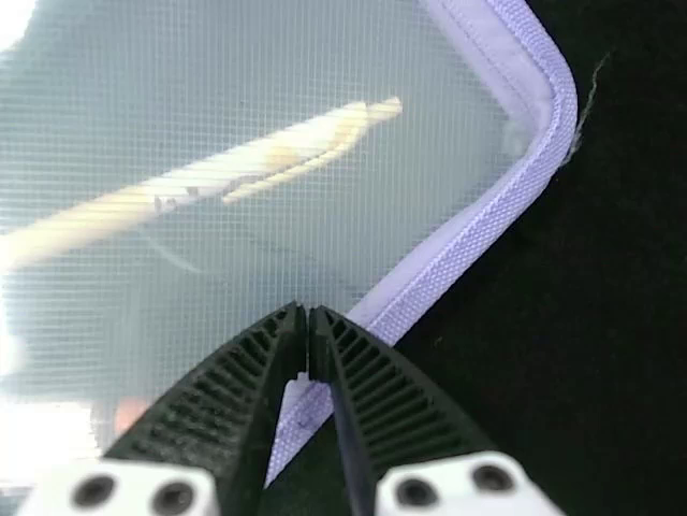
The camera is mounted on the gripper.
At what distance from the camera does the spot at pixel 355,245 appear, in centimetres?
17.5 cm
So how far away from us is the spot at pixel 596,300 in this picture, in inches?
7.2 in
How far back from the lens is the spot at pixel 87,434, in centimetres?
15.9 cm
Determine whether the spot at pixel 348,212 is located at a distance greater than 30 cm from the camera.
No
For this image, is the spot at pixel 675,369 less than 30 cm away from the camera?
Yes
